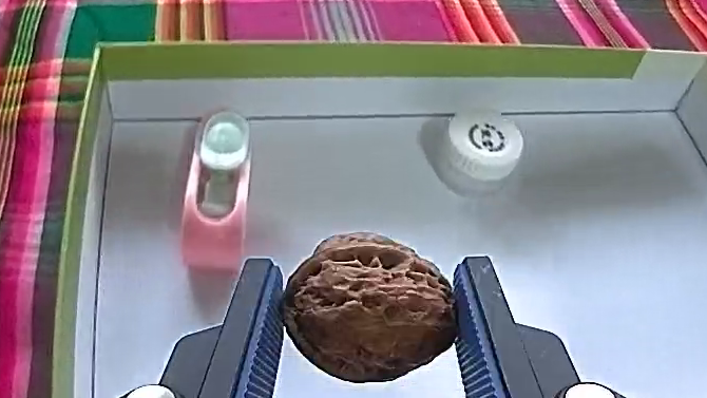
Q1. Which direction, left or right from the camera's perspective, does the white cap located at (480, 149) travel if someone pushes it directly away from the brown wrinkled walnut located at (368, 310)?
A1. right

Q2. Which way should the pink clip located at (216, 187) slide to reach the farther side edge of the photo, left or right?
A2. right

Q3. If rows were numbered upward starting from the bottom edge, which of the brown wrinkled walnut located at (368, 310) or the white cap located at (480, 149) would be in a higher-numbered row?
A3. the white cap

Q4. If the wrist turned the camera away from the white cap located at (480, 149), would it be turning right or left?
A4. left

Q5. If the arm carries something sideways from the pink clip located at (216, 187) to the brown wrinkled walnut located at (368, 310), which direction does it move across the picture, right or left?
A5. right

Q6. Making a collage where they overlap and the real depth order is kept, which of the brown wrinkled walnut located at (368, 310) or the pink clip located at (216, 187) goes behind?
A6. the pink clip

